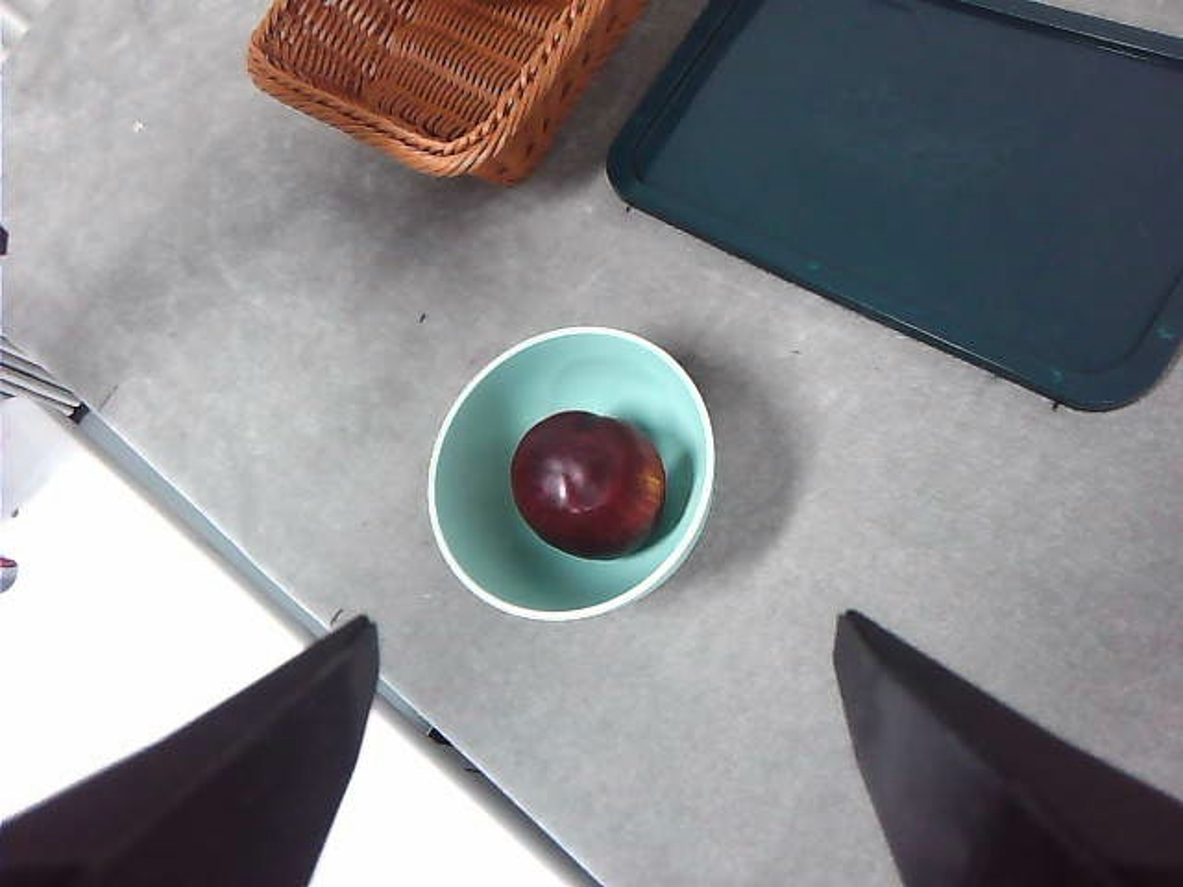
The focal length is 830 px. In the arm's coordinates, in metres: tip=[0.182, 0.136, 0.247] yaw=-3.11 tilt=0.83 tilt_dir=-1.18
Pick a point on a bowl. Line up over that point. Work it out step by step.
Bowl: at (485, 536)
Spot straight below the gripper: (817, 734)
Offset right in the image: about -0.125 m
Offset up in the image: about 0.077 m
Image right, in the arm's axes = (cos(yaw), sin(yaw)) = (cos(-3.11), sin(-3.11)) = (-1.000, -0.032)
Image up, in the arm's axes = (-sin(yaw), cos(yaw)) = (0.032, -1.000)
Move = offset right * image right + offset up * image up = -0.125 * (-1.000, -0.032) + 0.077 * (0.032, -1.000) = (0.127, -0.073) m
Target = tip + move = (0.182, 0.136) + (0.127, -0.073) = (0.309, 0.063) m
Distance to move = sqrt(0.127^2 + (-0.073)^2) = 0.146 m
Lined up to begin with (within 0.02 m)? 0.146 >= 0.02, so no
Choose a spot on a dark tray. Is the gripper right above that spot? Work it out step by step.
Dark tray: at (925, 185)
Spot straight below the gripper: (817, 734)
Offset right in the image: about 0.068 m
Offset up in the image: about 0.227 m
Image right, in the arm's axes = (cos(yaw), sin(yaw)) = (cos(-3.11), sin(-3.11)) = (-1.000, -0.032)
Image up, in the arm's axes = (-sin(yaw), cos(yaw)) = (0.032, -1.000)
Move = offset right * image right + offset up * image up = 0.068 * (-1.000, -0.032) + 0.227 * (0.032, -1.000) = (-0.061, -0.229) m
Target = tip + move = (0.182, 0.136) + (-0.061, -0.229) = (0.121, -0.093) m
Distance to move = sqrt((-0.061)^2 + (-0.229)^2) = 0.237 m
Lined up (within 0.02 m)? 0.237 >= 0.02, so no
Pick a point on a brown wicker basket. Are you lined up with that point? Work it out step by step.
Brown wicker basket: at (435, 76)
Spot straight below the gripper: (817, 734)
Offset right in the image: about -0.180 m
Offset up in the image: about 0.358 m
Image right, in the arm's axes = (cos(yaw), sin(yaw)) = (cos(-3.11), sin(-3.11)) = (-1.000, -0.032)
Image up, in the arm's axes = (-sin(yaw), cos(yaw)) = (0.032, -1.000)
Move = offset right * image right + offset up * image up = -0.180 * (-1.000, -0.032) + 0.358 * (0.032, -1.000) = (0.191, -0.352) m
Target = tip + move = (0.182, 0.136) + (0.191, -0.352) = (0.373, -0.216) m
Distance to move = sqrt(0.191^2 + (-0.352)^2) = 0.400 m
Lined up (within 0.02 m)? 0.400 >= 0.02, so no
